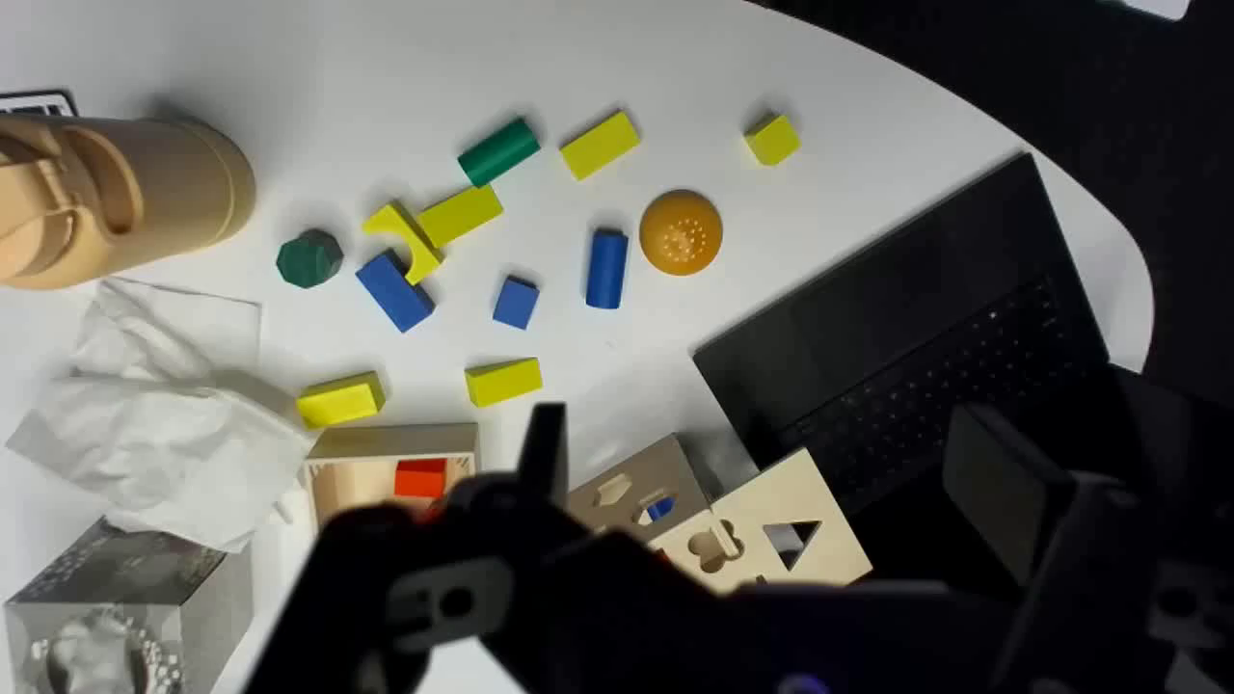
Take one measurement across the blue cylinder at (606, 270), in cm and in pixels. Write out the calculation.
Real size ≈ 6.4 cm
Edges: (602, 307), (611, 230)
Apparent size = sqrt((611 - 602)^2 + (307 - 230)^2) = 78 px
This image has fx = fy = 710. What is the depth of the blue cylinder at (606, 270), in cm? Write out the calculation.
Depth = focal length * real size / apparent size = 710 * 6.4 / 78 = 58.3 cm
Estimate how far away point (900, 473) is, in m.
0.683
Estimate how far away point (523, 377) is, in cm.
61.8
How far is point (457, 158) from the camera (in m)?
0.568
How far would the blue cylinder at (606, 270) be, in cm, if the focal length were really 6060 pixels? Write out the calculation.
Depth = focal length * real size / apparent size = 6060 * 6.4 / 78 = 497.2 cm
